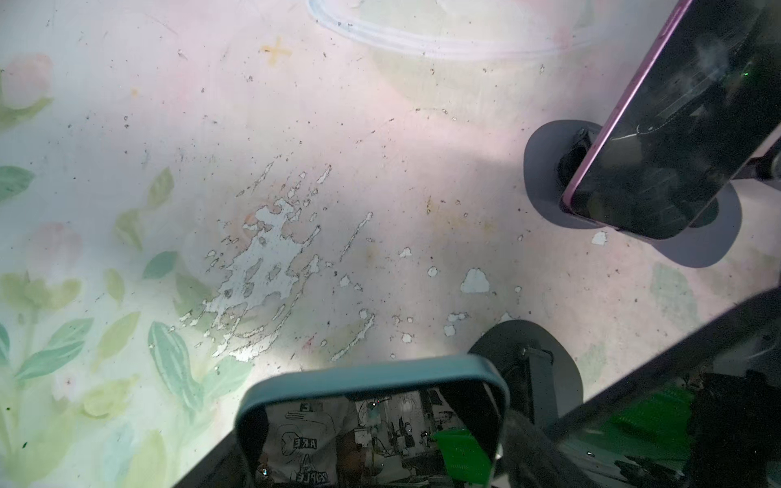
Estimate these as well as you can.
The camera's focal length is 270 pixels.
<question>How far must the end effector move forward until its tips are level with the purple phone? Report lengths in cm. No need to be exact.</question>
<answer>Estimated 9 cm.</answer>
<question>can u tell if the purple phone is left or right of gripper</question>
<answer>Pretty sure it's right.</answer>
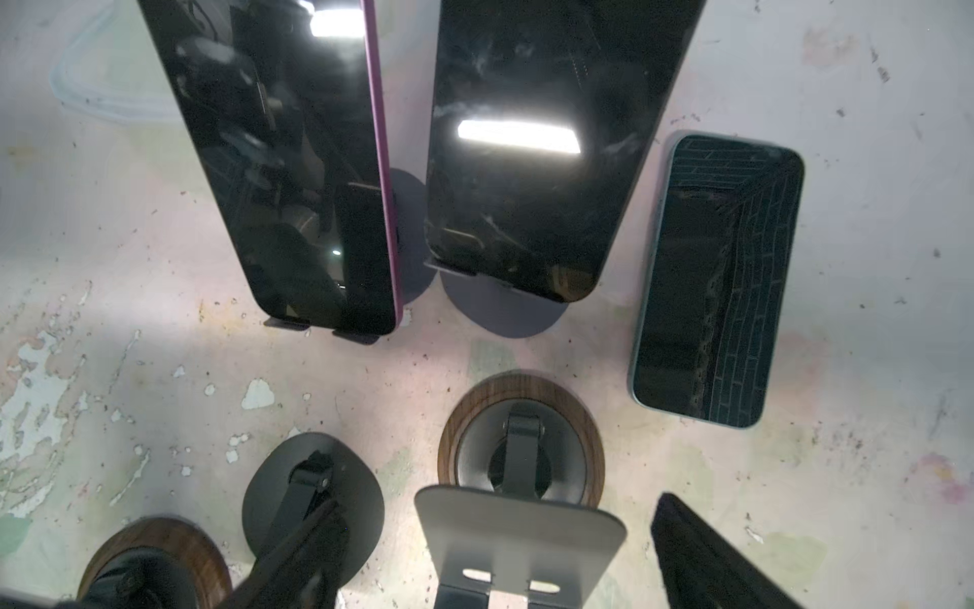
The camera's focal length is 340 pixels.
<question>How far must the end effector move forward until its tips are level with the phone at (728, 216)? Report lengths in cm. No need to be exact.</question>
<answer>Estimated 13 cm.</answer>
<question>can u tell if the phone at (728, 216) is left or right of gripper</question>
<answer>Pretty sure it's right.</answer>
